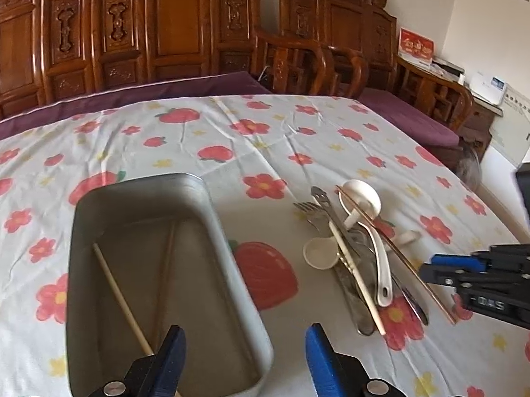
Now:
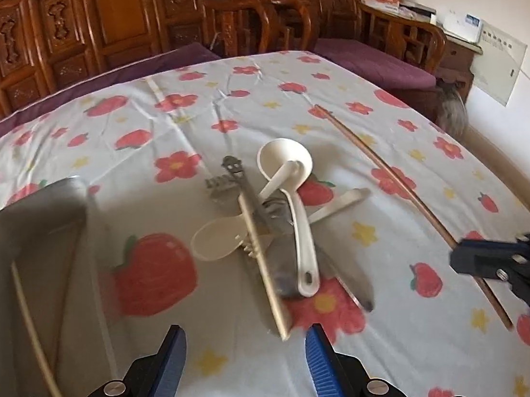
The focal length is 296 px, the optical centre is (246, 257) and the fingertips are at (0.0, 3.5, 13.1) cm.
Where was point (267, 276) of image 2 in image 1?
[363, 288]
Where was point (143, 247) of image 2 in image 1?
[244, 252]
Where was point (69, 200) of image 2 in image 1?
[176, 195]
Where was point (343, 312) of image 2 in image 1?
[408, 323]
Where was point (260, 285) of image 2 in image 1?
[349, 295]
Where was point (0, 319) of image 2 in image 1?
[87, 299]
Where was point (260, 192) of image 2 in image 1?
[344, 222]
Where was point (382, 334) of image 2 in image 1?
[436, 343]
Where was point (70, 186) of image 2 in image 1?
[180, 182]
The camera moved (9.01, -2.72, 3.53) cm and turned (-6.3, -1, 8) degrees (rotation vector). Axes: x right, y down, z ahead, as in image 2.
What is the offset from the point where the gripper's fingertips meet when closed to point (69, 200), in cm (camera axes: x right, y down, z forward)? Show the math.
Same point in image 1: (176, 195)
Lens distortion: too large to triangulate
Estimated depth ≈ 24.0 cm
Right of the camera ≈ -16.7 cm
Down from the camera ≈ -5.5 cm
Offset = (right, down, depth) − fingertips = (-16.7, -5.5, 24.0) − (0.0, 3.5, 13.1) = (-16.7, -9.0, 10.9) cm
Between the fingers? no
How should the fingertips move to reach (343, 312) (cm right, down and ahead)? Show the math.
Same point in image 1: (408, 323)
Lens distortion: too large to triangulate
Estimated depth ≈ 20.9 cm
Right of the camera ≈ 7.1 cm
Down from the camera ≈ 4.1 cm
Offset = (right, down, depth) − fingertips = (7.1, 4.1, 20.9) − (0.0, 3.5, 13.1) = (7.1, 0.6, 7.8) cm
Between the fingers? no
